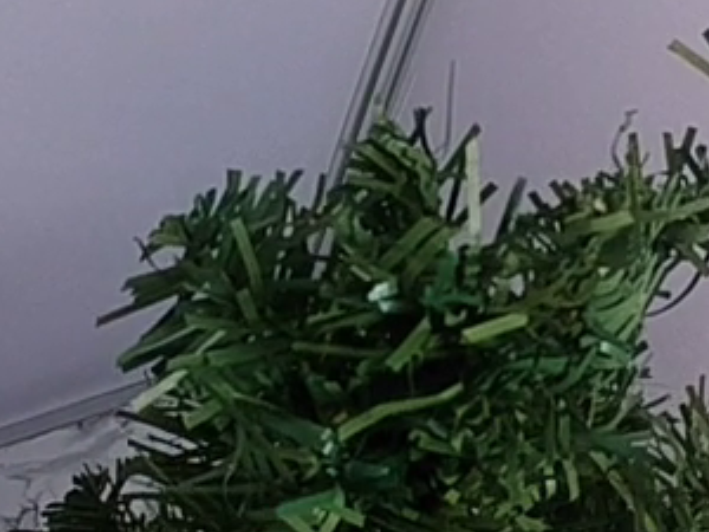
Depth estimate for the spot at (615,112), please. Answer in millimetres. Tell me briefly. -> Roughly 638 mm from the viewpoint.
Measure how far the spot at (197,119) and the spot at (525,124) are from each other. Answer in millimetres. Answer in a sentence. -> That's roughly 286 mm.
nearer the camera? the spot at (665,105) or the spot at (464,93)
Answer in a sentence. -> The spot at (665,105) is the nearer one.
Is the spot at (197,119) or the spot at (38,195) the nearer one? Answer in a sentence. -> The closer one is the spot at (38,195).
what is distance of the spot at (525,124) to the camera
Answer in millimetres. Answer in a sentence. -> The spot at (525,124) sits about 693 mm away.
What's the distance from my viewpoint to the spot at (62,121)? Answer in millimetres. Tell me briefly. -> Approximately 535 mm.
